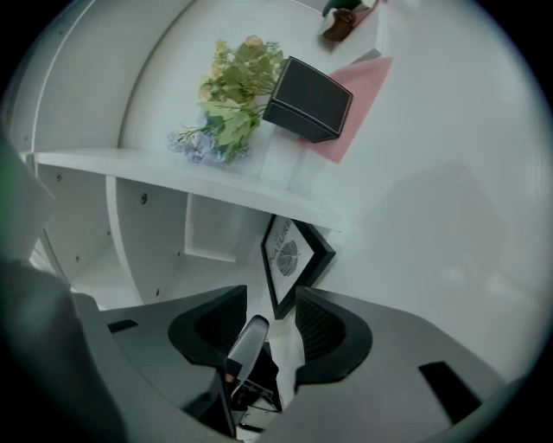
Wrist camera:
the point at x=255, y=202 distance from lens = 0.110 metres
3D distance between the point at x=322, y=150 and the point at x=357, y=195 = 0.131 metres
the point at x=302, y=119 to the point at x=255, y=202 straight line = 0.164 metres
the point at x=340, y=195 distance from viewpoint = 0.167 metres
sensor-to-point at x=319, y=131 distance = 0.185 metres
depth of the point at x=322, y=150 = 0.220 metres
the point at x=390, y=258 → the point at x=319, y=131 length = 0.209 metres
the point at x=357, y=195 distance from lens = 0.140 metres
